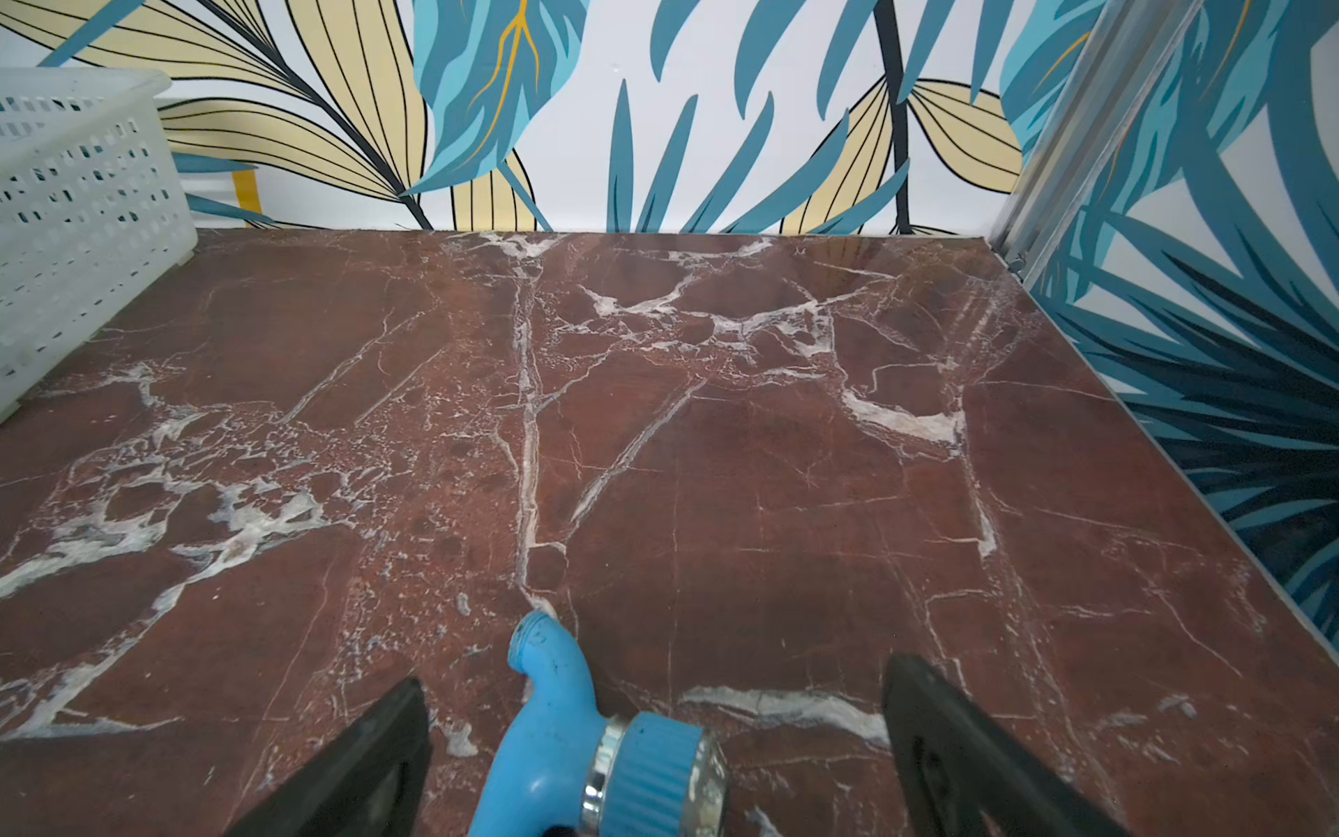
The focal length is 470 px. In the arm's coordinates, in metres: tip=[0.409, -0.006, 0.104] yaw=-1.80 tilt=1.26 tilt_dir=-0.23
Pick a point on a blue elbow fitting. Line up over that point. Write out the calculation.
Blue elbow fitting: at (593, 774)
Going straight down, the gripper lands at: (659, 750)
Error right in the image: about -0.019 m
Error up in the image: about -0.005 m
Image right, in the arm's axes = (cos(yaw), sin(yaw)) = (cos(-1.80), sin(-1.80)) = (-0.227, -0.974)
Image up, in the arm's axes = (-sin(yaw), cos(yaw)) = (0.974, -0.227)
Move = error right * image right + error up * image up = -0.019 * (-0.227, -0.974) + (-0.005) * (0.974, -0.227) = (-0.001, 0.020) m
Goal = tip + move = (0.409, -0.006) + (-0.001, 0.020) = (0.408, 0.014) m
Length of the move = sqrt((-0.001)^2 + 0.020^2) = 0.02002 m
Lined up to begin with (within 0.02 m)? 0.02002 >= 0.02, so no
